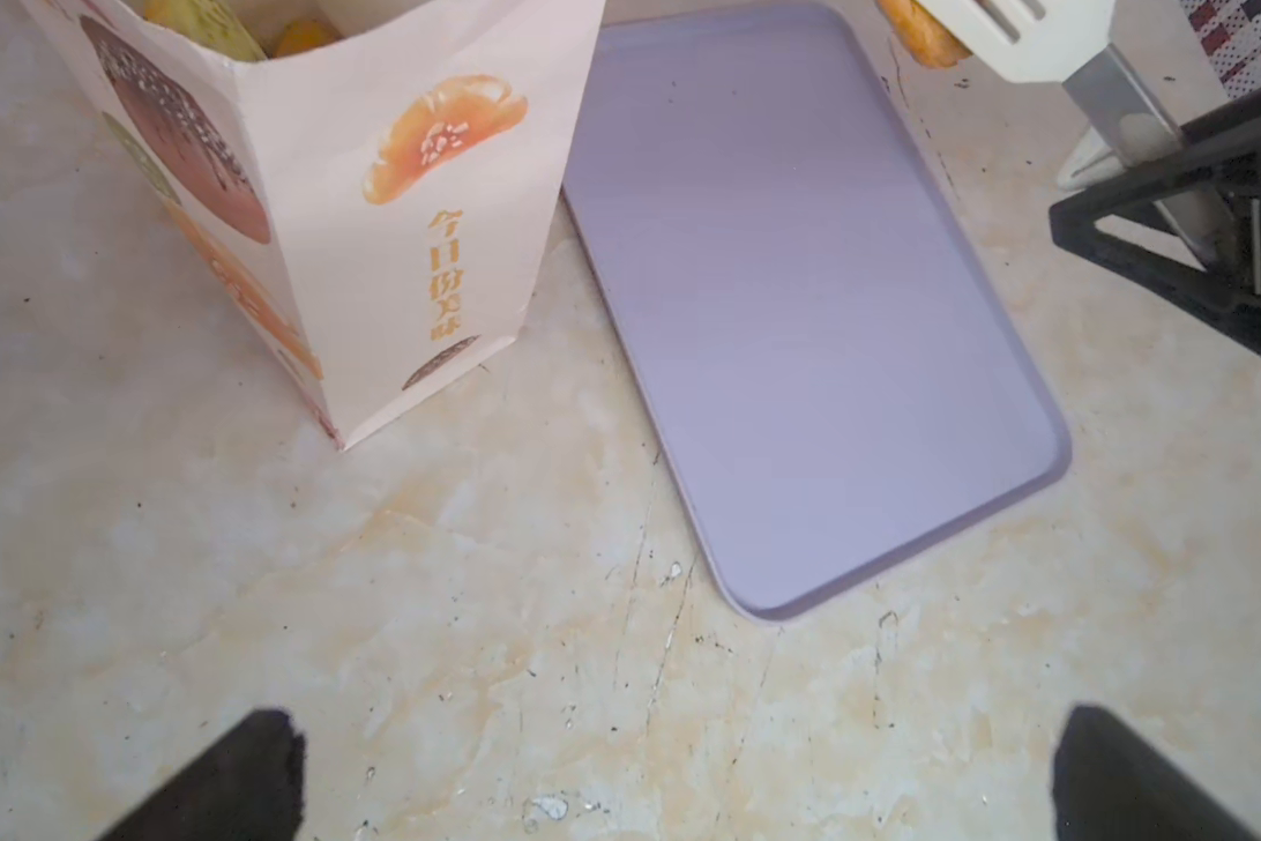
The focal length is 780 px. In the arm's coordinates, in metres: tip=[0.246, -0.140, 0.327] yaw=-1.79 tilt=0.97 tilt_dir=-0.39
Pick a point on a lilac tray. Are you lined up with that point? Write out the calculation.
Lilac tray: at (857, 419)
Where the gripper would land if lowered vertically: (504, 758)
Error right in the picture ≈ 0.199 m
Error up in the picture ≈ 0.173 m
Picture right, in the arm's axes = (cos(yaw), sin(yaw)) = (cos(-1.79), sin(-1.79)) = (-0.217, -0.976)
Picture up, in the arm's axes = (-sin(yaw), cos(yaw)) = (0.976, -0.217)
Move = error right × picture right + error up × picture up = 0.199 × (-0.217, -0.976) + 0.173 × (0.976, -0.217) = (0.126, -0.232) m
Target = tip + move = (0.246, -0.140) + (0.126, -0.232) = (0.372, -0.372) m
Length of the move = √(0.126² + (-0.232)²) = 0.264 m
Lined up (within 0.02 m)? 0.264 ≥ 0.02, so no
